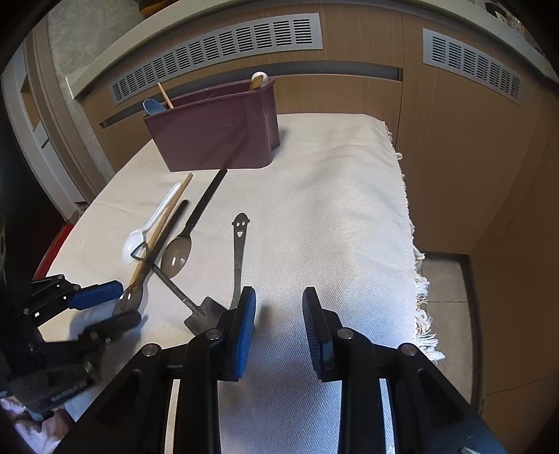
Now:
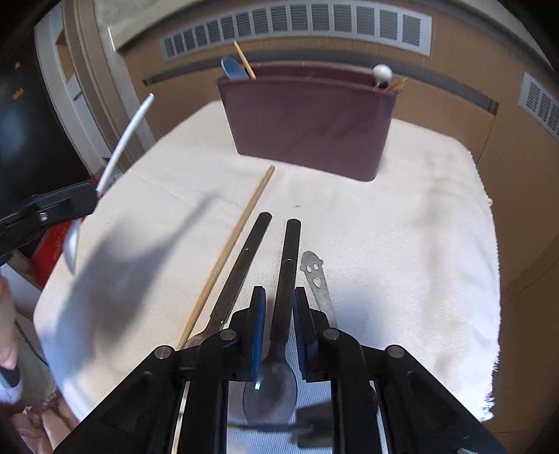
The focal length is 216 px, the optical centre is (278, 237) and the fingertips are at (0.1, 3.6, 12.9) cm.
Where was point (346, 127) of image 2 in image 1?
[236, 130]
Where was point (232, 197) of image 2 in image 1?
[163, 201]
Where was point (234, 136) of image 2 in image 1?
[164, 158]
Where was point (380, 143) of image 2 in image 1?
[262, 134]
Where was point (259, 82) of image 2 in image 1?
[171, 112]
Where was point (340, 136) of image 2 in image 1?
[235, 138]
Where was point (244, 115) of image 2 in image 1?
[167, 140]
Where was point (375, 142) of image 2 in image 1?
[254, 134]
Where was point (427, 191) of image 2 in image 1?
[320, 161]
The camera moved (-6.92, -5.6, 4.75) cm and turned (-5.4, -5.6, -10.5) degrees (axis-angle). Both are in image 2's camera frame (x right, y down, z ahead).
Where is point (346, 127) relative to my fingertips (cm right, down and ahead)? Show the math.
In image 1: (236, 130)
Lens distortion: too large to triangulate
Depth by eye ≈ 17.1 cm
Right of the camera ≈ 6.2 cm
Down from the camera ≈ -9.9 cm
Offset = (right, down, depth) - fingertips = (6.2, -9.9, 17.1) - (0.1, 3.6, 12.9) = (6.1, -13.5, 4.2) cm
Between the fingers? no
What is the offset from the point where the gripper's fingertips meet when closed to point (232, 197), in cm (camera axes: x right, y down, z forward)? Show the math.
In image 1: (163, 201)
Lens distortion: too large to triangulate
Depth by eye ≈ 21.6 cm
Right of the camera = (x - centre x) · depth / focal length = (232 - 278) · 21.6 / 216 = -4.6 cm
Down from the camera = (y - centre y) · depth / focal length = (197 - 237) · 21.6 / 216 = -4.0 cm
Offset = (right, down, depth) - fingertips = (-4.6, -4.0, 21.6) - (0.1, 3.6, 12.9) = (-4.7, -7.6, 8.7) cm
Between the fingers? no
